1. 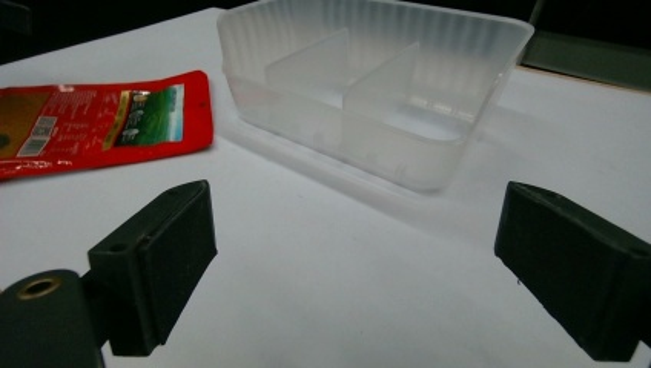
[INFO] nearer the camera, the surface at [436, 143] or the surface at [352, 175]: surface at [436, 143]
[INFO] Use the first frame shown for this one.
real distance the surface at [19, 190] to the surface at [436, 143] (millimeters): 311
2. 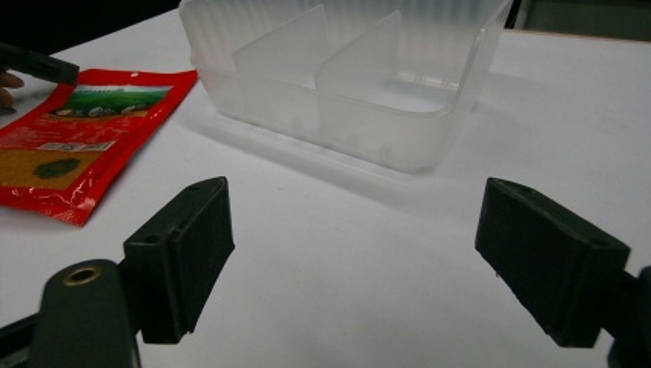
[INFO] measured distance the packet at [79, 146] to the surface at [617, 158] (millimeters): 408
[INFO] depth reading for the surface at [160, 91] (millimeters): 351
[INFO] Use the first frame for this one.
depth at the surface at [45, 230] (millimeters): 225
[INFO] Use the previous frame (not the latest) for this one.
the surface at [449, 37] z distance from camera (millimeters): 303
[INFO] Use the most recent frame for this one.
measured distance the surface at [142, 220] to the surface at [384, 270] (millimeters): 160
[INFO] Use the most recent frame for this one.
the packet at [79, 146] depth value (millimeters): 280
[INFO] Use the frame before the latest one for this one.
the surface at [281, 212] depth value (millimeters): 236
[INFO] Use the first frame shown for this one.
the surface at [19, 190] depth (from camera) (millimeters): 255
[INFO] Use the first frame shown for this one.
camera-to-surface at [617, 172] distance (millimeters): 267
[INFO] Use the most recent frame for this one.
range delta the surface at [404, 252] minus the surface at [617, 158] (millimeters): -38
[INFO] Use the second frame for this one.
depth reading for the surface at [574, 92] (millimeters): 284
